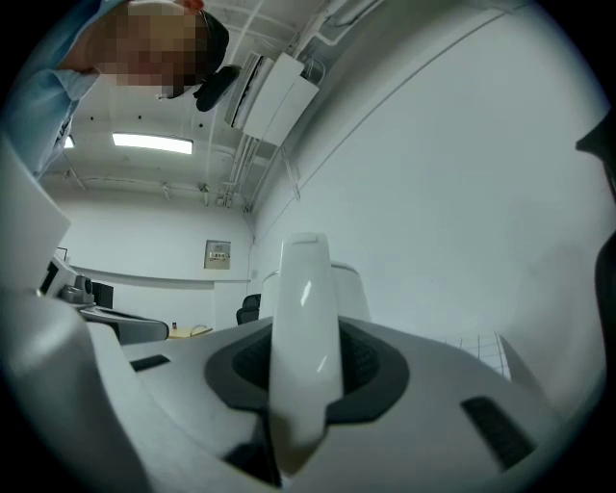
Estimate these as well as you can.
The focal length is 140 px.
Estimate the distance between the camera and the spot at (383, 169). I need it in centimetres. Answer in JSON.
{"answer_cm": 78}
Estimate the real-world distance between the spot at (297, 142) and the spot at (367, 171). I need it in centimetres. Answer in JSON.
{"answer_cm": 121}
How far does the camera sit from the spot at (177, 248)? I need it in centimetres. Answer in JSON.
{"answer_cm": 179}
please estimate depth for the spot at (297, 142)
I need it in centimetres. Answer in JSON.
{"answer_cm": 160}
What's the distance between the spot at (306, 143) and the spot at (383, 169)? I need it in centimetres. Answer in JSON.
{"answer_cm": 107}
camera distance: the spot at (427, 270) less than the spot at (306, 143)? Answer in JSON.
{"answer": true}
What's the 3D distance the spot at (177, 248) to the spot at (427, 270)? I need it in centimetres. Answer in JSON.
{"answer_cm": 288}
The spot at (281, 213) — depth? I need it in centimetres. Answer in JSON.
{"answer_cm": 171}
